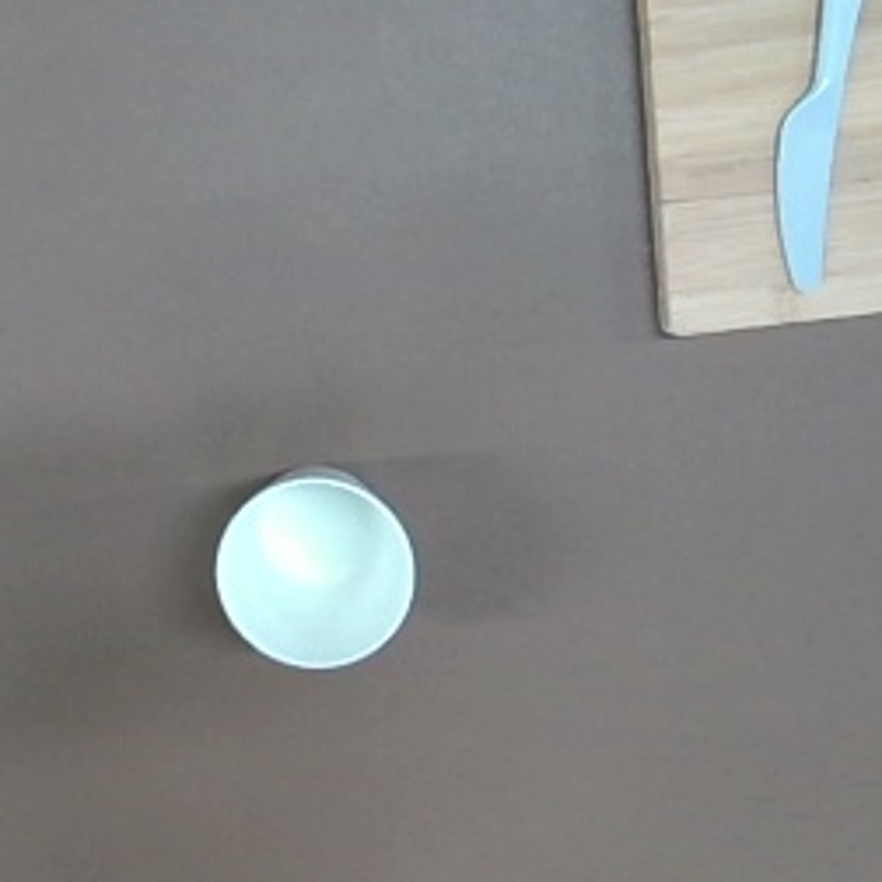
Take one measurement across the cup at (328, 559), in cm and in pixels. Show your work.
Actual size ≈ 8.0 cm
Opposite edges: (248, 640), (384, 504)
Size in the image = √((384 − 248)² + (640 − 504)²) = 192 px
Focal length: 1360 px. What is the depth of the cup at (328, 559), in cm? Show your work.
Depth = focal length × actual size ÷ size in the image = 1360 × 8.0 ÷ 192 = 56.7 cm
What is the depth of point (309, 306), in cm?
58.3
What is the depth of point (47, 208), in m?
0.578
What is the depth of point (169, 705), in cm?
62.4
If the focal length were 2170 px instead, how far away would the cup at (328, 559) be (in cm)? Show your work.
Depth = focal length × actual size ÷ size in the image = 2170 × 8.0 ÷ 192 = 90.4 cm
